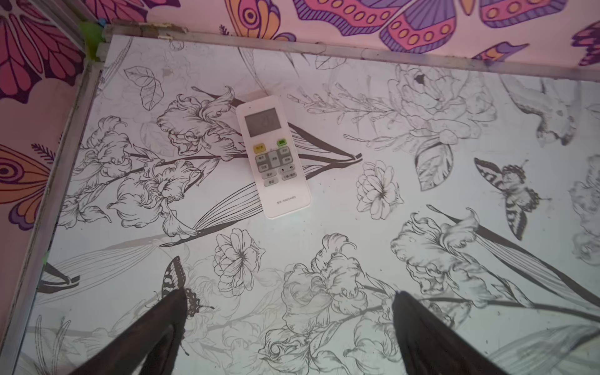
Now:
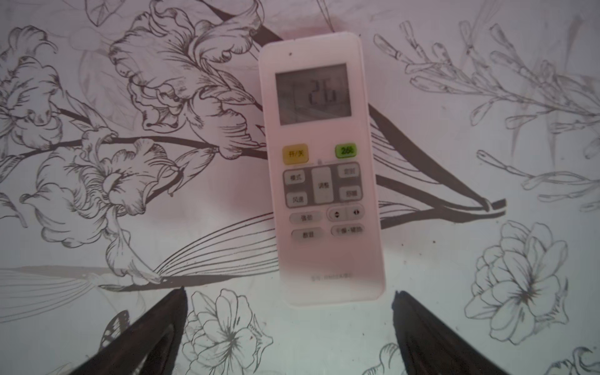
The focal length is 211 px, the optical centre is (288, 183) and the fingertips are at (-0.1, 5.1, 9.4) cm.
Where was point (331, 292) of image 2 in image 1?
[287, 207]
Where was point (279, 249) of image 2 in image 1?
[259, 192]
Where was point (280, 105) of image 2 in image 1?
[248, 129]
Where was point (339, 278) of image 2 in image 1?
[290, 199]
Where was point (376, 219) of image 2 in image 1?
[301, 169]
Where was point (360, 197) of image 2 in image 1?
[292, 161]
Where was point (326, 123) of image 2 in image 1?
[270, 132]
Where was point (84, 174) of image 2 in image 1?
[146, 185]
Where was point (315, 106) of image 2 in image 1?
[264, 127]
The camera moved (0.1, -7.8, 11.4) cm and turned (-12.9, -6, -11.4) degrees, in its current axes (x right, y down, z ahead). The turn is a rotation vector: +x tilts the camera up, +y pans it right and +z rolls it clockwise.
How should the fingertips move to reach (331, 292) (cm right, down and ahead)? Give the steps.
Match in image 1: (287, 207)
Lens distortion: small
With the camera's turn undone = (287, 207) rotated by (12.9, 6, 11.4) degrees = (309, 161)
Disparity in y = 161 - 292 = -131 px
Pixels from centre = 161 - 183 = -22 px
Depth = (focal length * move down - pixels from centre * move ahead) / disparity = (211 * (-7.8) - (-22) * 11.4) / (-131) = (-1645.8 - (-250.8)) / (-131) = -1395 / (-131) = 10.6 cm
Right of the camera ≈ 2.2 cm
Down from the camera ≈ 5.2 cm
Offset = (right, down, depth) - fingertips = (2.2, 5.2, 10.6) - (-0.1, 5.1, 9.4) = (2.3, 0.1, 1.2) cm
Between the fingers? maybe
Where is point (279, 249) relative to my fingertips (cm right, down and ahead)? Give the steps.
Match in image 1: (259, 192)
Lens distortion: small
With the camera's turn undone = (259, 192) rotated by (12.9, 6, 11.4) degrees = (284, 141)
Disparity in y = 141 - 249 = -108 px
Pixels from centre = 141 - 183 = -42 px
Depth = (focal length * move down - pixels from centre * move ahead) / disparity = (211 * (-7.8) - (-42) * 11.4) / (-108) = (-1645.8 - (-478.8)) / (-108) = -1167 / (-108) = 10.8 cm
Right of the camera ≈ -0.5 cm
Down from the camera ≈ 3.2 cm
Offset = (right, down, depth) - fingertips = (-0.5, 3.2, 10.8) - (-0.1, 5.1, 9.4) = (-0.4, -1.9, 1.4) cm
Between the fingers? no
